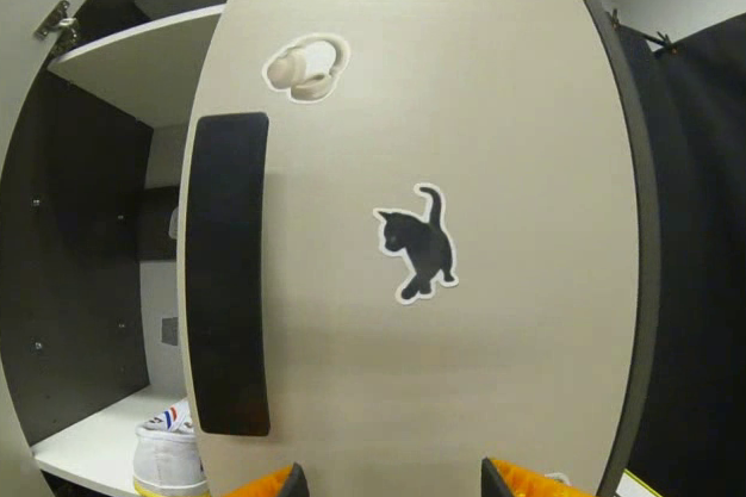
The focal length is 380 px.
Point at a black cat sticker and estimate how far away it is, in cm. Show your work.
Location: (411, 235)
Edges: (382, 251), (449, 235)
Span in the image = sqrt((449 - 382)^2 + (251 - 235)^2) = 69 px
Physical span: about 3.2 cm
Depth = focal length * physical span / span in the image = 380 * 3.2 / 69 = 17.6 cm
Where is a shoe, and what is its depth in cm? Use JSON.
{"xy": [168, 465], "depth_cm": 19.1}
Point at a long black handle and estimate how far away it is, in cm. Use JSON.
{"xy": [225, 179], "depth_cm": 12.5}
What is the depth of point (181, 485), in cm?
19.0
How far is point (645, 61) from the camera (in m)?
0.630
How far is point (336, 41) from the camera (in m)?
0.160
